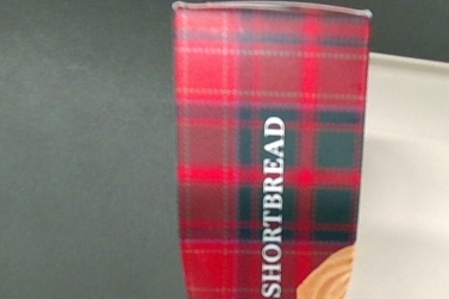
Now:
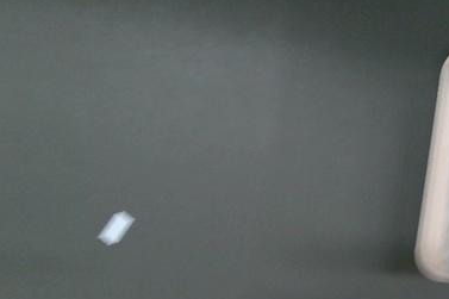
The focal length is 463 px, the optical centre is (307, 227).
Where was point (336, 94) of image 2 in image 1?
[68, 127]
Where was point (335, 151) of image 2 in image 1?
[74, 225]
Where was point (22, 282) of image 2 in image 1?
out of view
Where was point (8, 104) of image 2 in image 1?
out of view
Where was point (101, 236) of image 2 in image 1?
out of view
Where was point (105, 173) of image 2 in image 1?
out of view
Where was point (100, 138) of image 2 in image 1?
out of view
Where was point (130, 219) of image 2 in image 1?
out of view
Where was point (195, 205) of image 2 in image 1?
out of view
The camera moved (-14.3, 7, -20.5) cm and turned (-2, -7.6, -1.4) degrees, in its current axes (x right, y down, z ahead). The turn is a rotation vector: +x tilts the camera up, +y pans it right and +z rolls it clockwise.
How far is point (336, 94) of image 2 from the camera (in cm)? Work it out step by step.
Same point in image 1: (68, 127)
Lens distortion: small
Corrected for the turn = (68, 127) rotated by (2, 7.6, 1.4) degrees = (142, 111)
Shift in x = 142 − 336 = -194 px
Pixels from centre = 142 − 307 = -165 px
Depth = (focal length × move right − pixels from centre × move ahead) / shift = (463 × (-14.3) − (-165) × (-20.5)) / (-194) = (-6620.9 − 3382.5) / (-194) = -10003.4 / (-194) = 51.6 cm
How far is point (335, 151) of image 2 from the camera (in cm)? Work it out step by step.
Same point in image 1: (74, 225)
Lens distortion: small
Corrected for the turn = (74, 225) rotated by (2, 7.6, 1.4) degrees = (147, 205)
Shift in x = 147 − 335 = -188 px
Pixels from centre = 147 − 307 = -160 px
Depth = (focal length × move right − pixels from centre × move ahead) / shift = (463 × (-14.3) − (-160) × (-20.5)) / (-188) = (-6620.9 − 3280) / (-188) = -9900.9 / (-188) = 52.7 cm
